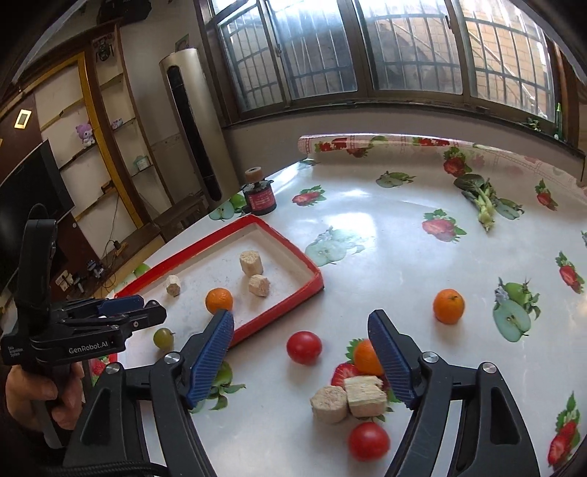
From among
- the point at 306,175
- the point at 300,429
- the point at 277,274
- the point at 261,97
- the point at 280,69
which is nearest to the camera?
the point at 300,429

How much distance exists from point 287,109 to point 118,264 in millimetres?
1801

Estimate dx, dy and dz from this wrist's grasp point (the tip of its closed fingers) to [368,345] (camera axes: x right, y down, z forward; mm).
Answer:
(57, 41, 43)

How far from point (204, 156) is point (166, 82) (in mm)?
808

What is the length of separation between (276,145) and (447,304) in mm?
1788

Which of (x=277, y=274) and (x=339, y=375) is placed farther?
(x=277, y=274)

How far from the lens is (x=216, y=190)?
192.1 cm

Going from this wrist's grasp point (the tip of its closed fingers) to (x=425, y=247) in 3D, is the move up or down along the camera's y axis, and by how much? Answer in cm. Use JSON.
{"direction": "up", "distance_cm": 4.4}

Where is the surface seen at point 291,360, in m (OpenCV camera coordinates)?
(-0.007, 0.106, 0.204)

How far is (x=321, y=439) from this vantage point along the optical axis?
0.138m

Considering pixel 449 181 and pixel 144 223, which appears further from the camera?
pixel 144 223

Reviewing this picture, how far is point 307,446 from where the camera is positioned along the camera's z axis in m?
0.135

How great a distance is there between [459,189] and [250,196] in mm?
434

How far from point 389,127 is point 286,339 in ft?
4.253

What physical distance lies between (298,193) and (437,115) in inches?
39.69

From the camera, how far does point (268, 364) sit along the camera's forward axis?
8.03 inches

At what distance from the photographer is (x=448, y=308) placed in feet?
0.586

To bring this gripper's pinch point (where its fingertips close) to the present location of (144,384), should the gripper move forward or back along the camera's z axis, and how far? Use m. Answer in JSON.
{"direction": "back", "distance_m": 0.070}

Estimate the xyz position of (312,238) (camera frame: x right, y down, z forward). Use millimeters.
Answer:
(21, -22, 350)

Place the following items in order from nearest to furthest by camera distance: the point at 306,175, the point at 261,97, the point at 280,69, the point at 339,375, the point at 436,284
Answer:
the point at 339,375
the point at 436,284
the point at 306,175
the point at 280,69
the point at 261,97

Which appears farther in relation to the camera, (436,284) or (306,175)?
(306,175)

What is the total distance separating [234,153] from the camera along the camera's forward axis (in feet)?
6.635

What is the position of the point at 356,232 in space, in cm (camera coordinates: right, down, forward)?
(8.7, -3.1, 33.6)

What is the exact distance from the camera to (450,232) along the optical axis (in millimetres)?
288

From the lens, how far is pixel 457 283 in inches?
8.67

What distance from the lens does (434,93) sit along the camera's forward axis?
0.856 meters

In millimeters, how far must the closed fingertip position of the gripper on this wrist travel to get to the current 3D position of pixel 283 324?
119
